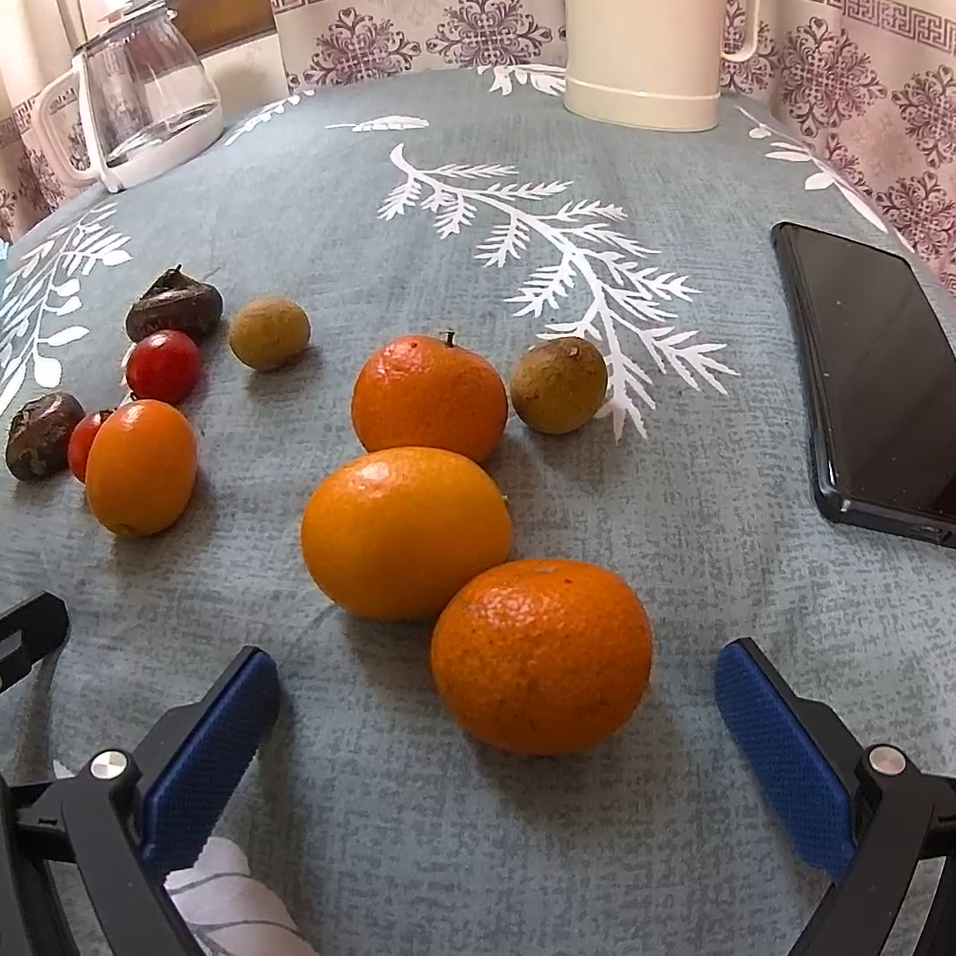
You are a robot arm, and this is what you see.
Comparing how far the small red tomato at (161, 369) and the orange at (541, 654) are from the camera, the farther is the small red tomato.
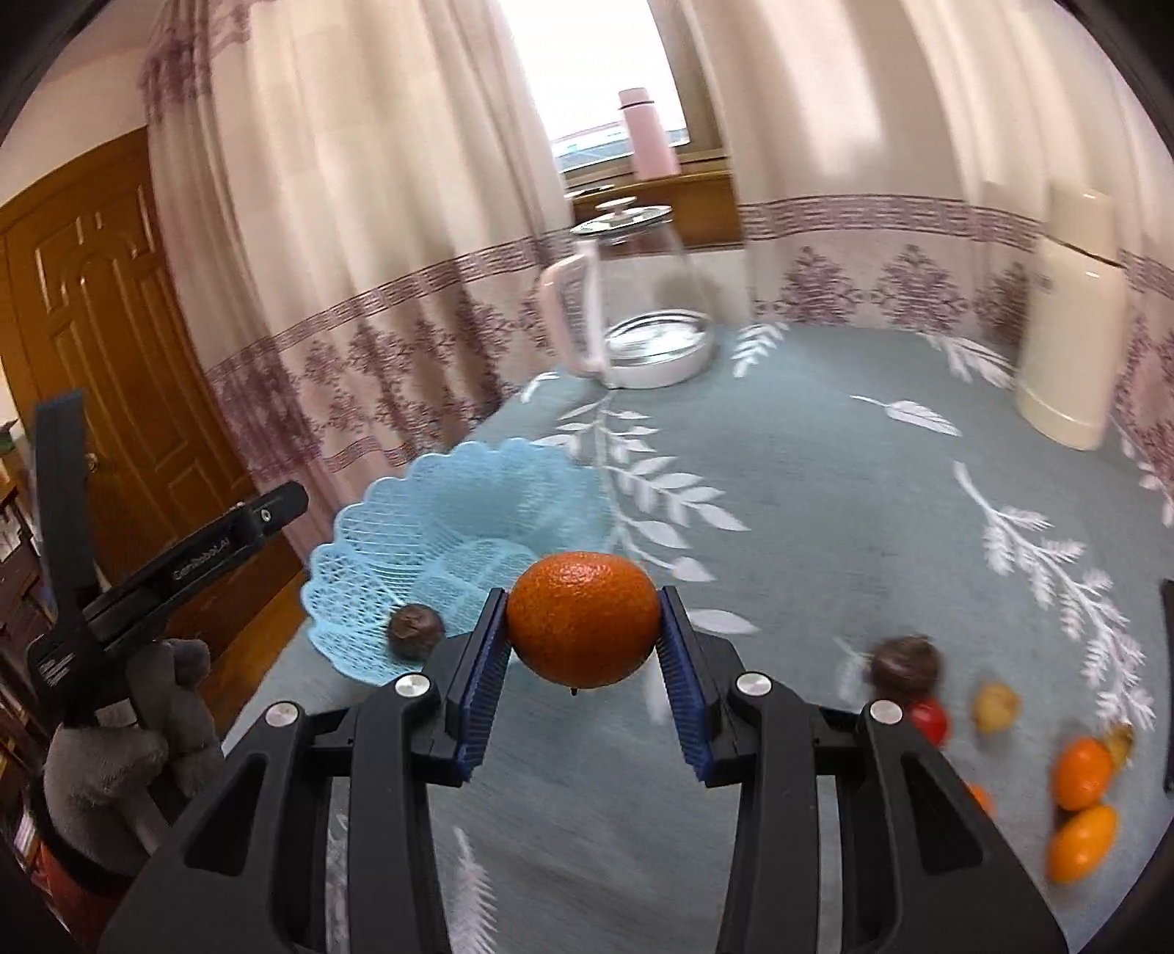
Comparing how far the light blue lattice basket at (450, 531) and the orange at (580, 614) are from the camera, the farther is the light blue lattice basket.
